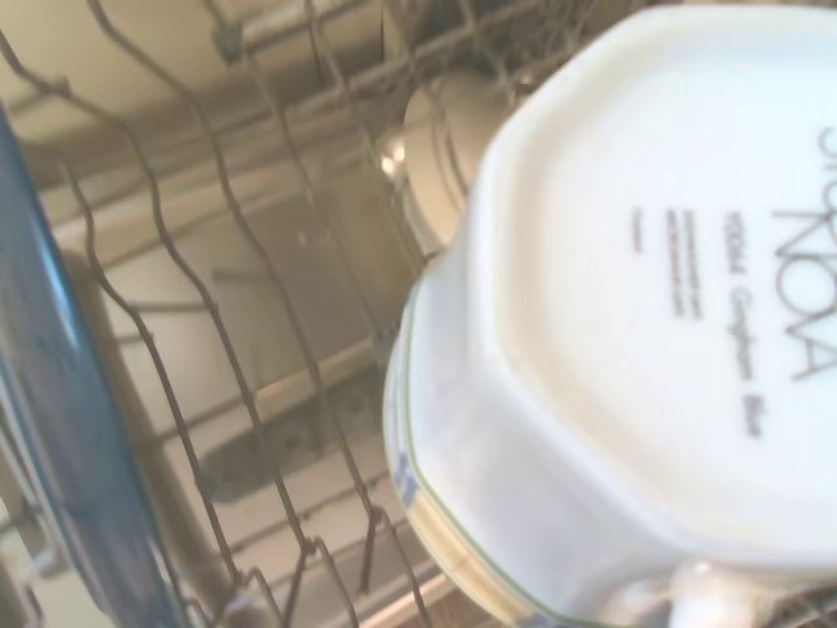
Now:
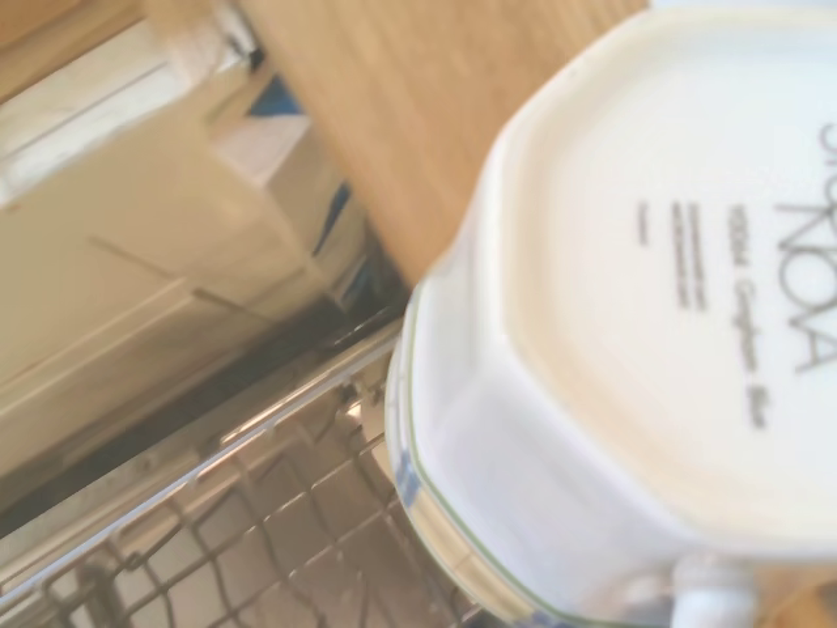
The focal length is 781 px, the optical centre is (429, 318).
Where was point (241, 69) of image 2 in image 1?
out of view
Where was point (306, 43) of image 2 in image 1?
out of view
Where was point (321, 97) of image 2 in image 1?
out of view
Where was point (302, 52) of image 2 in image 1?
out of view
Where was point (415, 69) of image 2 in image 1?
out of view
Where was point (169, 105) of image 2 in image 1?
out of view
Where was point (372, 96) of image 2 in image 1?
out of view
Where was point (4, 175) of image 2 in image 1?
out of view
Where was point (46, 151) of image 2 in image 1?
out of view
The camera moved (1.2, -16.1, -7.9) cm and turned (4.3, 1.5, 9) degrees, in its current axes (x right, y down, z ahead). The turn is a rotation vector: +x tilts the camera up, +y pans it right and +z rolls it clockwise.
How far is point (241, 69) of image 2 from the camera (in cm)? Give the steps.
Same point in image 1: out of view, so can't triangulate
Estimated depth ≈ 20.1 cm
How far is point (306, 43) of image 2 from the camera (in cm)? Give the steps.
Same point in image 1: out of view, so can't triangulate
Estimated depth ≈ 16.8 cm
